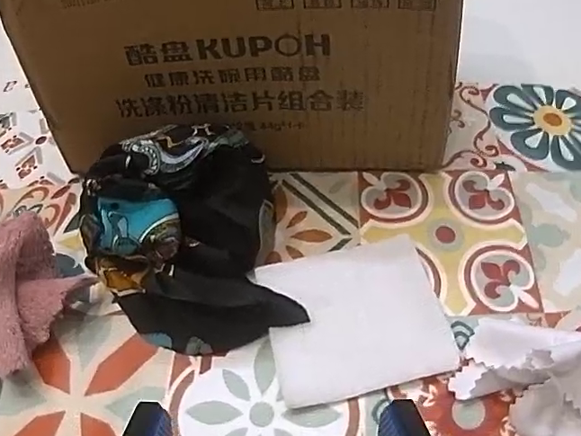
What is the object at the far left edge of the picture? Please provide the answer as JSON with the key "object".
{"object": "pink cloth"}

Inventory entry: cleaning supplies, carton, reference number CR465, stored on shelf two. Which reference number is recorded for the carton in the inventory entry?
Reference number CR465

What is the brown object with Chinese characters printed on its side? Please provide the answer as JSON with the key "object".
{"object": "cardboard box"}

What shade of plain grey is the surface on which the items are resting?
The surface is not plain grey; it is covered in a multicoloured decorative pattern.

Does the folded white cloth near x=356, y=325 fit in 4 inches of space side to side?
yes

